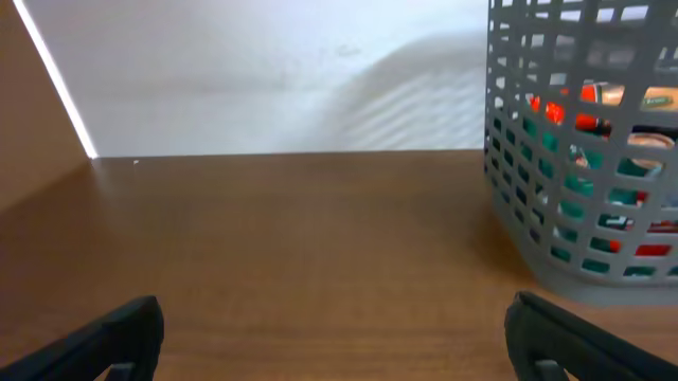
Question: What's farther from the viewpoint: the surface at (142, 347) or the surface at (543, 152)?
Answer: The surface at (543, 152).

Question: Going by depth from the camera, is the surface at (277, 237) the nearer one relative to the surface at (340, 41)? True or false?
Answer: True.

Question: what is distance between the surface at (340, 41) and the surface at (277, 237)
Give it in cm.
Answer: 32.2 cm.

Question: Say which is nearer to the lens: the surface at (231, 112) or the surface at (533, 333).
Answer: The surface at (533, 333).

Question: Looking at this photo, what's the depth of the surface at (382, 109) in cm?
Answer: 58.4 cm.

